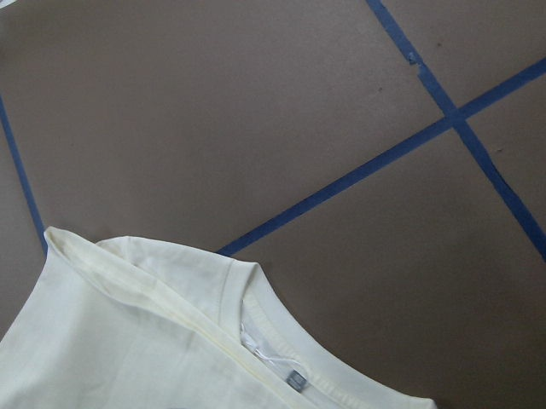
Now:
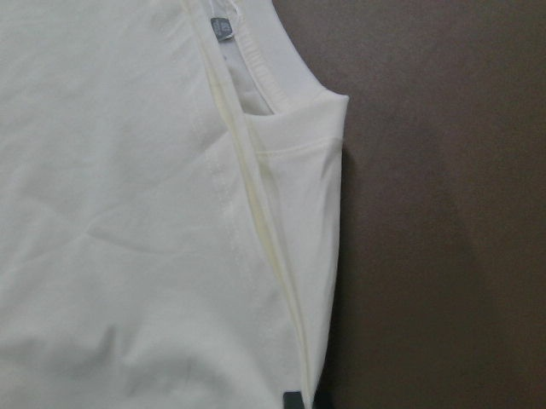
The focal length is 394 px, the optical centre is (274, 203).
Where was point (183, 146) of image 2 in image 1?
out of view
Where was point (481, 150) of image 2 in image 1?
out of view
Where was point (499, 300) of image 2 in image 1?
out of view
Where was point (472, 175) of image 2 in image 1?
out of view
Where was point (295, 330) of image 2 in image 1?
out of view
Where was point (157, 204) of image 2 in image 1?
out of view
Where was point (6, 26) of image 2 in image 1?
[79, 339]
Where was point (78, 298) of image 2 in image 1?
out of view
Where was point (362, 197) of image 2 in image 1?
out of view
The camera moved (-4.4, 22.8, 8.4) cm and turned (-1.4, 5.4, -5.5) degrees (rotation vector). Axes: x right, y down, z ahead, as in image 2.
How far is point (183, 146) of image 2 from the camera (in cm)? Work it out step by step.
Same point in image 1: out of view, so can't triangulate
Estimated depth: about 23.4 cm
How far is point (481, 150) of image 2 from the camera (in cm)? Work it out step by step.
Same point in image 1: out of view, so can't triangulate
Estimated depth: about 20.0 cm
